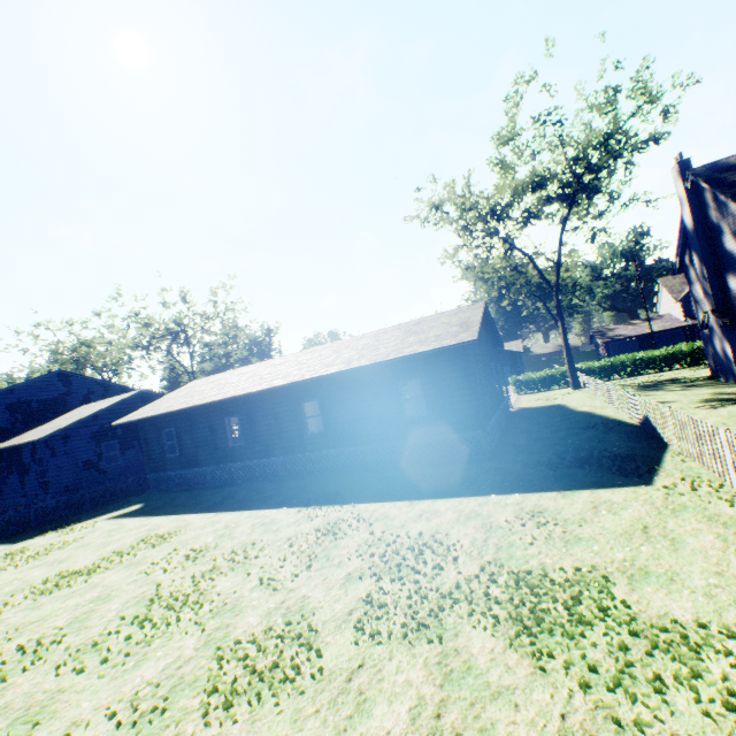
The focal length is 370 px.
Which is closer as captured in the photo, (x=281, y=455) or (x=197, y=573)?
(x=197, y=573)

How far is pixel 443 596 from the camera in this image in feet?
19.3

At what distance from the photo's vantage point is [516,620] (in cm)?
502

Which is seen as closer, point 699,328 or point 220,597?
point 220,597

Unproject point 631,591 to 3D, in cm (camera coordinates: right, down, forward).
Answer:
(369, 313, 515)

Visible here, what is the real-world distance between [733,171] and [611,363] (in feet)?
60.6

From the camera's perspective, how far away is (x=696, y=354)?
30625 millimetres

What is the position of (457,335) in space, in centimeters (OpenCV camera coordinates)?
(345, -127, 1424)

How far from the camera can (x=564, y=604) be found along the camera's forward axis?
508 centimetres

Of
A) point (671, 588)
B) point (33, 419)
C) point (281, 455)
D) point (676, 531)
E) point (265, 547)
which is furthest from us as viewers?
point (33, 419)

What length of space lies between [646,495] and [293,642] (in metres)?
7.81

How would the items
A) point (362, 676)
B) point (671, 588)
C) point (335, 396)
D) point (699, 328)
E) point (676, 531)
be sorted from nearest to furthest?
point (362, 676) → point (671, 588) → point (676, 531) → point (335, 396) → point (699, 328)

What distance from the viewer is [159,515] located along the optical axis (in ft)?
51.8

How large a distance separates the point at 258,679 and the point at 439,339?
11.7 m

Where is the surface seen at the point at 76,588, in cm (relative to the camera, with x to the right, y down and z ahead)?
(-751, 567, 948)

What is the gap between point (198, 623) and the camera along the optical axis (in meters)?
6.57

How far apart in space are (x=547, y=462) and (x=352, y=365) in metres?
8.02

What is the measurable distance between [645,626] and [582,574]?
1.21 metres

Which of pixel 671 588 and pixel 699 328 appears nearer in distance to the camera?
pixel 671 588

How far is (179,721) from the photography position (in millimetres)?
4453

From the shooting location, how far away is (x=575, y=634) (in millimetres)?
4570

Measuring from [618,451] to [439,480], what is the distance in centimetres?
568

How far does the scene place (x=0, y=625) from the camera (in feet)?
27.0
